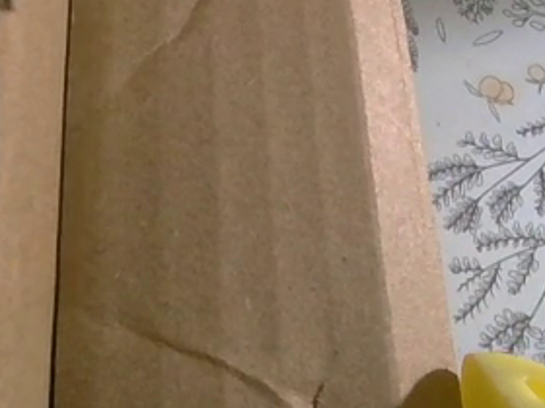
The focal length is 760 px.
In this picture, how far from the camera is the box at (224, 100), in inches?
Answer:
Close to 4 in.
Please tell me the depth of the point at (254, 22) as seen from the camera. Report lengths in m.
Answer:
Roughly 0.10 m.
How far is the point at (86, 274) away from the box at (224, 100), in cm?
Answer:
roughly 3 cm
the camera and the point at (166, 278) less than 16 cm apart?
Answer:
yes
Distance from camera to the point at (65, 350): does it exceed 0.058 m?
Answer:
yes
